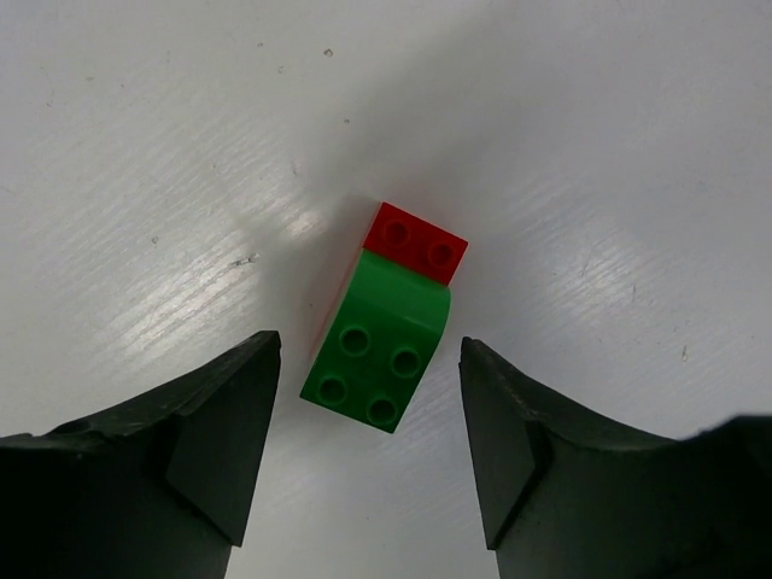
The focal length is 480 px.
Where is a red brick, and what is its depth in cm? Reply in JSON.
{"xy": [416, 241], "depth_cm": 15.3}
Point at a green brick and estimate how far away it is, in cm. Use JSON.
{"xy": [376, 350], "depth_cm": 13.8}
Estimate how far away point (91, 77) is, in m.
0.153
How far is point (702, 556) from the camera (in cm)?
4.1
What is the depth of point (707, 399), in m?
0.197
